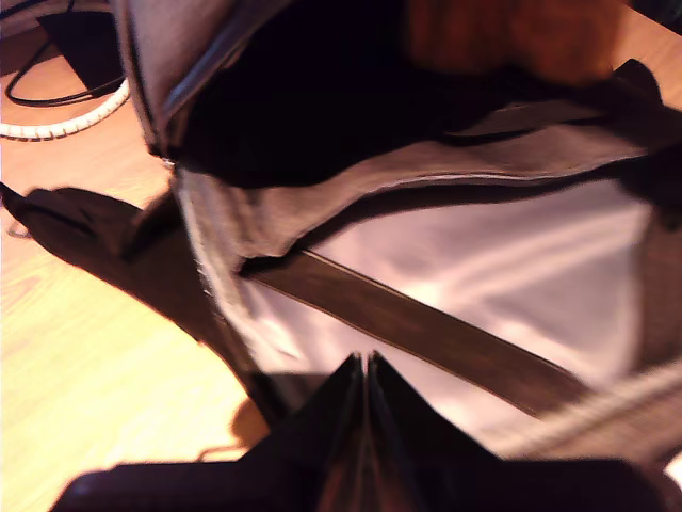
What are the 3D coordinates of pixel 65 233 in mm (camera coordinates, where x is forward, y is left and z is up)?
(400, 233, 24)

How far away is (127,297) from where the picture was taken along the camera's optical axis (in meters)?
0.381

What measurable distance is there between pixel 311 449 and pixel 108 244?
365 millimetres

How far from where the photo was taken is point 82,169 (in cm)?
44.8

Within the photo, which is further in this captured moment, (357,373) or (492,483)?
(357,373)

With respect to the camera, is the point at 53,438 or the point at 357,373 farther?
the point at 53,438

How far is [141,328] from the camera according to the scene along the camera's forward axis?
1.208ft

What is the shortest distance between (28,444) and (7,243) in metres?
0.174

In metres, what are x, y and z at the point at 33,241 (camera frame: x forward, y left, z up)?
(0.406, 0.264, 0.017)

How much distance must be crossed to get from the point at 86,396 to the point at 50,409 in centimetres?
2.4

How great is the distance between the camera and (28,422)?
1.088ft

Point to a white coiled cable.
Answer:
[67,129]

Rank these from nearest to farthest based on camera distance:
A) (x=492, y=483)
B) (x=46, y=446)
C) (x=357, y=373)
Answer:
(x=492, y=483)
(x=357, y=373)
(x=46, y=446)

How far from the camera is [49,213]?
0.406 metres

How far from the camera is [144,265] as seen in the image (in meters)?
0.382

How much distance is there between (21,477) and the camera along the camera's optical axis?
31.3cm

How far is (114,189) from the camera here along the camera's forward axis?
436 millimetres

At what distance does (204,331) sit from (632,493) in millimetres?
337
